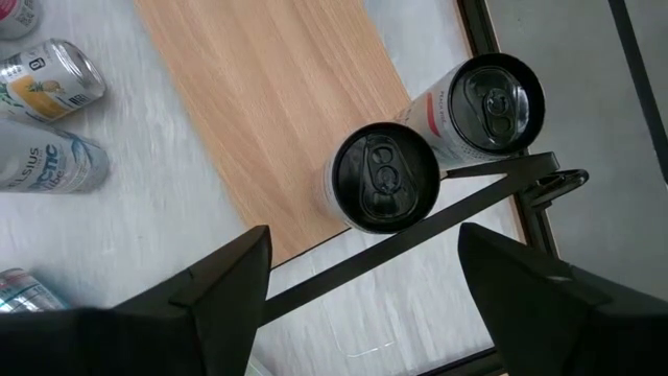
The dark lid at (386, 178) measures 53 millimetres across.
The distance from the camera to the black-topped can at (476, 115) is 174 millimetres.
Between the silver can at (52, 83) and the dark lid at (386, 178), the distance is 298 millimetres.
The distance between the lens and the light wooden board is 317 millimetres.
